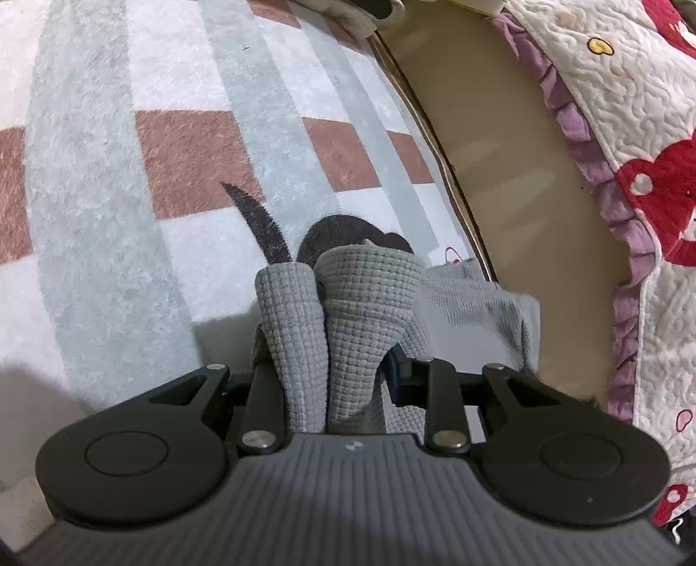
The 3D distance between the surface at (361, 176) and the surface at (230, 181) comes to thirteen centimetres.
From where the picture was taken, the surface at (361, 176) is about twenty-six centimetres away.
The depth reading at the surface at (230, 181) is seventeen centimetres.
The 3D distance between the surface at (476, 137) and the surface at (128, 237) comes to forty-six centimetres.
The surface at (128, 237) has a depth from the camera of twelve centimetres.
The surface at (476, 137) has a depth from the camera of forty-three centimetres.
